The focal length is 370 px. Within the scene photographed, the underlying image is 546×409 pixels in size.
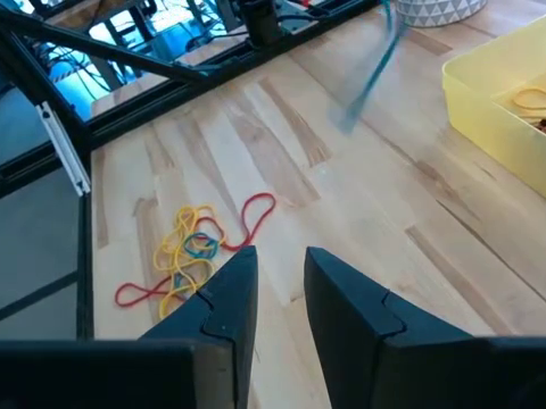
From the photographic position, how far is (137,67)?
0.568 meters

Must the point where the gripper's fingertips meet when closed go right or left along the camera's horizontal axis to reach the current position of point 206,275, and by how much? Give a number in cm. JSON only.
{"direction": "left", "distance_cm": 7.3}

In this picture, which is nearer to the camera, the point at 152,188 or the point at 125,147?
the point at 152,188

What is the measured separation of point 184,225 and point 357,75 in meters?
0.317

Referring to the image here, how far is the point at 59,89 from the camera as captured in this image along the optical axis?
556 mm

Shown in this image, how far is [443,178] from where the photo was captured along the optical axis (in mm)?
373

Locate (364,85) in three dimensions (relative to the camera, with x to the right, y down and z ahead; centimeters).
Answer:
(12.3, -16.1, 50.8)

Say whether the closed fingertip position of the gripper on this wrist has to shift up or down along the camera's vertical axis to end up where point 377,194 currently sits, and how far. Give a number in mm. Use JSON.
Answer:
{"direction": "up", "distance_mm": 28}

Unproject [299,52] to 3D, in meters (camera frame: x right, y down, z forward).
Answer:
(0.043, -0.253, 0.620)

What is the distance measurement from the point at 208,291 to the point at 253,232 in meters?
0.319

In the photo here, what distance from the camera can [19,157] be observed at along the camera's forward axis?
2.011 feet

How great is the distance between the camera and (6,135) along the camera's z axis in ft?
9.043

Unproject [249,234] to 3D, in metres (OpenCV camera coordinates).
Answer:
(-0.026, 0.032, 0.396)

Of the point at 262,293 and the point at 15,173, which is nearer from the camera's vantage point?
the point at 262,293

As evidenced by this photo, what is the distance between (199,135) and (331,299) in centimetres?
49.4

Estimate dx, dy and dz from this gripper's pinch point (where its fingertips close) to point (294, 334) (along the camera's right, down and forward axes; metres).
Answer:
(0.013, 0.091, 0.203)

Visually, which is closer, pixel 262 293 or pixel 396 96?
pixel 262 293

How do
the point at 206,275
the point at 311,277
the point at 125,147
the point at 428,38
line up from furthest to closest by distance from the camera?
1. the point at 125,147
2. the point at 428,38
3. the point at 206,275
4. the point at 311,277

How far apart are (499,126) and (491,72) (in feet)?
0.331

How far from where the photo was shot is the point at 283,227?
0.389 metres

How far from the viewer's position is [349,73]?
536 mm

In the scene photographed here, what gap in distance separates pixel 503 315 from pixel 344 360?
25.8 centimetres

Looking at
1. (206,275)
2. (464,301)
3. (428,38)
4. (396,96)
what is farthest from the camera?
(428,38)

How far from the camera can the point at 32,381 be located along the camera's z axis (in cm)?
3.4

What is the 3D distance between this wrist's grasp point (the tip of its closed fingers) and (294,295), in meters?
0.235

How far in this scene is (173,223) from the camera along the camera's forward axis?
1.443 feet

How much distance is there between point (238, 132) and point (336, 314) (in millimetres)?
463
